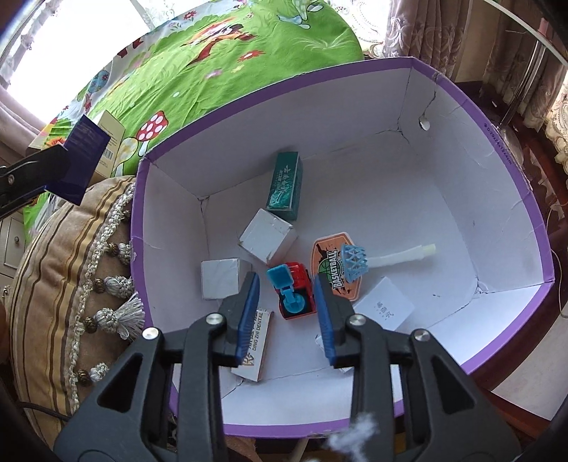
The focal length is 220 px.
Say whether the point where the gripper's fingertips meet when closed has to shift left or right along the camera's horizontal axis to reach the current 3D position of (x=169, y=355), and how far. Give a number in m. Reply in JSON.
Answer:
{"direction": "left", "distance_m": 0.046}

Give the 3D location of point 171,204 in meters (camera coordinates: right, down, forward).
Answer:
(-0.123, -0.017, 0.209)

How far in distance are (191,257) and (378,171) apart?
231mm

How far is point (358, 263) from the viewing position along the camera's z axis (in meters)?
0.172

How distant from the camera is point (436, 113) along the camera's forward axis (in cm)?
16.8

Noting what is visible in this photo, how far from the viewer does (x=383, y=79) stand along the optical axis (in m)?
0.169

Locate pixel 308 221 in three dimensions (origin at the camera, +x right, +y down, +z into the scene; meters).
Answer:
(0.022, 0.001, 0.231)

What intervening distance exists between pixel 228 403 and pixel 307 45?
1.207ft

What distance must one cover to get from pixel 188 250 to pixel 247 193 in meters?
0.098

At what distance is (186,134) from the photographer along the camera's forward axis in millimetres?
175

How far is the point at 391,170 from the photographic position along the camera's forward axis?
232 millimetres

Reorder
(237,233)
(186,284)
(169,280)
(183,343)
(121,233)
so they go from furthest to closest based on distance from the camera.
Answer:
1. (237,233)
2. (186,284)
3. (169,280)
4. (121,233)
5. (183,343)

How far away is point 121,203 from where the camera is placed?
152 millimetres

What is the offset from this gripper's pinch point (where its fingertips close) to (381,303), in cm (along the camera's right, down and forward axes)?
(7.7, 3.2, 3.2)

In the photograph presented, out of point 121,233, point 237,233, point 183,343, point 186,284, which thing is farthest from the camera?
point 237,233

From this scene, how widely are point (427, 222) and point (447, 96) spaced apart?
0.135 m

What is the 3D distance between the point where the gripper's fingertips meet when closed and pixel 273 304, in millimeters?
93

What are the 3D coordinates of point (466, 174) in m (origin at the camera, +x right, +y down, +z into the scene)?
(0.176, -0.045, 0.158)

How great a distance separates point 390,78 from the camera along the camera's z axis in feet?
0.551

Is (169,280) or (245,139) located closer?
(169,280)

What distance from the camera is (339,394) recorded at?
121mm

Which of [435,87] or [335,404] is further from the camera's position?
[435,87]

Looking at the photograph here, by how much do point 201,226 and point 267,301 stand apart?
123 mm

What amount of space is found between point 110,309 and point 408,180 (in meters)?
0.308

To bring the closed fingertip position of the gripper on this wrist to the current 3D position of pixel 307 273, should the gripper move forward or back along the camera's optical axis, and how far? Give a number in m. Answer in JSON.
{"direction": "forward", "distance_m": 0.075}

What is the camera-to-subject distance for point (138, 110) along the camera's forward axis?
243 mm
